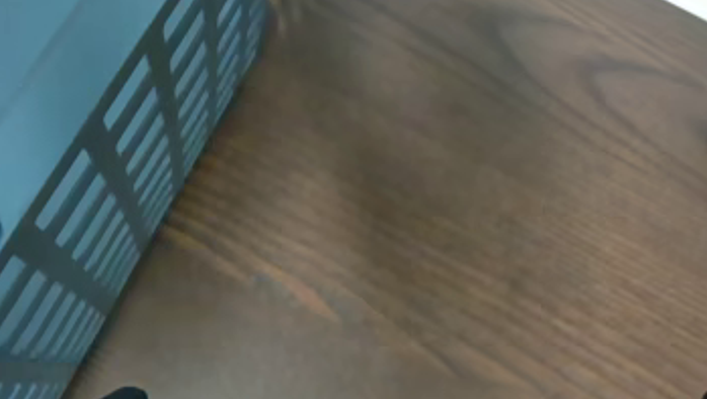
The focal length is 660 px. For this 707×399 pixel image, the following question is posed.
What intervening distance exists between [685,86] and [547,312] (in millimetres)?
225

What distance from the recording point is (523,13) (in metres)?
0.502

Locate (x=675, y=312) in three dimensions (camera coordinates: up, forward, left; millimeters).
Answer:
(-79, 439, -224)

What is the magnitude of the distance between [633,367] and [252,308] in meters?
0.252

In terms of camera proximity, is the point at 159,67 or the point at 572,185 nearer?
the point at 159,67

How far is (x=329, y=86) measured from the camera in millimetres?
464

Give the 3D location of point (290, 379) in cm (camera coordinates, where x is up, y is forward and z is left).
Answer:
(-10.8, 40.0, 3.7)

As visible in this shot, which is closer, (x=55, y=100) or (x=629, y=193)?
(x=55, y=100)

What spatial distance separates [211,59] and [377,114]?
18.0cm

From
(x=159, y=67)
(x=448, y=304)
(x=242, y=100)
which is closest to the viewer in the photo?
(x=159, y=67)

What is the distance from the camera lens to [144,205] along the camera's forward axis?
31.2 cm

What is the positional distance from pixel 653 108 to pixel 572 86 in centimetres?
6.8

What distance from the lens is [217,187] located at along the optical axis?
432 millimetres

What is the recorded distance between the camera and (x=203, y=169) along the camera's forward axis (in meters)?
0.434

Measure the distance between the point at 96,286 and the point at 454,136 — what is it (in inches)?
10.22

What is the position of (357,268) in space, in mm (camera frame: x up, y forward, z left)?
(-44, 425, -3)

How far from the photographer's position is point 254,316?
0.409 m

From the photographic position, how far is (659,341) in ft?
1.416

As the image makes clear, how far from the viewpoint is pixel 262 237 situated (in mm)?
424

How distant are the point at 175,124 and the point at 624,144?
1.101 feet

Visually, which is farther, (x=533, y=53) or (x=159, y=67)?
(x=533, y=53)

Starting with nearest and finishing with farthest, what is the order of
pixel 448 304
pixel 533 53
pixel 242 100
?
pixel 448 304
pixel 242 100
pixel 533 53

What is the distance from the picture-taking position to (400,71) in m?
0.474
